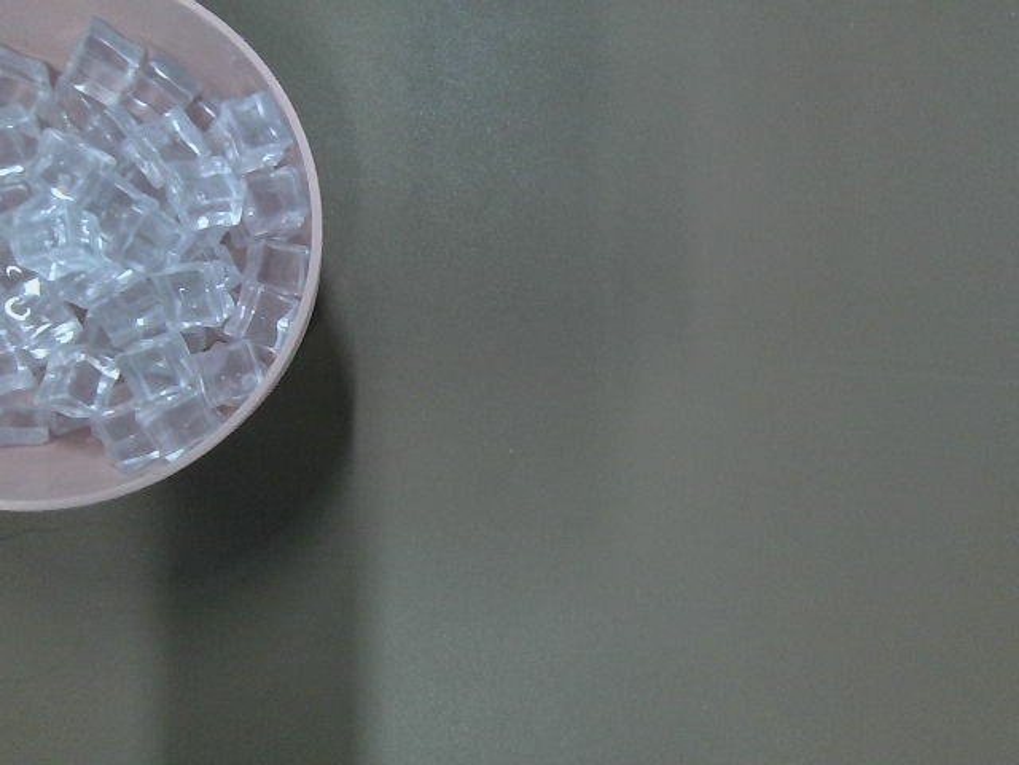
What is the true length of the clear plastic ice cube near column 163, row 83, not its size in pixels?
2.9 cm
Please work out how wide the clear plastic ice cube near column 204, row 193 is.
3.0 cm
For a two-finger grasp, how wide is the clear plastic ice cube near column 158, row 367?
2.8 cm
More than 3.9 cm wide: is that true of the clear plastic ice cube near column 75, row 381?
no
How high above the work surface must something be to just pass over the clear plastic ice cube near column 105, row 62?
7.0 cm
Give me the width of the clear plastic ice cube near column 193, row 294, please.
2.4 cm
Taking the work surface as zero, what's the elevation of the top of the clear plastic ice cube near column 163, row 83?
6.0 cm
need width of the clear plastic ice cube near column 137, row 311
2.6 cm
